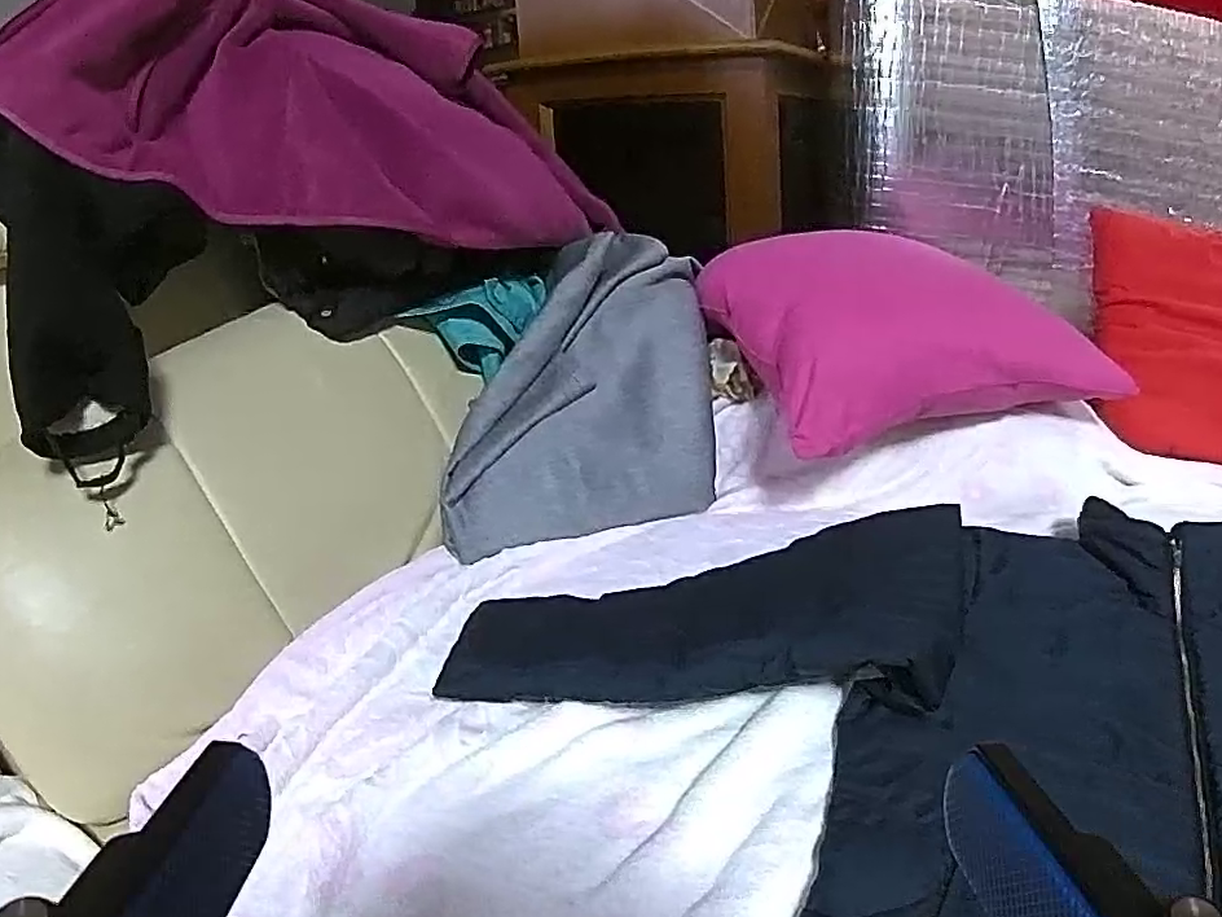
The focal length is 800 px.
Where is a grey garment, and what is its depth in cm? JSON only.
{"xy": [585, 434], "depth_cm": 76.3}
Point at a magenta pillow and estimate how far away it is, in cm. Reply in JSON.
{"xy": [865, 334], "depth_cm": 68.7}
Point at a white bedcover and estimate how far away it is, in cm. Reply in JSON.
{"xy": [541, 902], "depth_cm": 39.7}
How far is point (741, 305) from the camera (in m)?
0.789
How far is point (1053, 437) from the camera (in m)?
0.731
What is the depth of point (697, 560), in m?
0.684
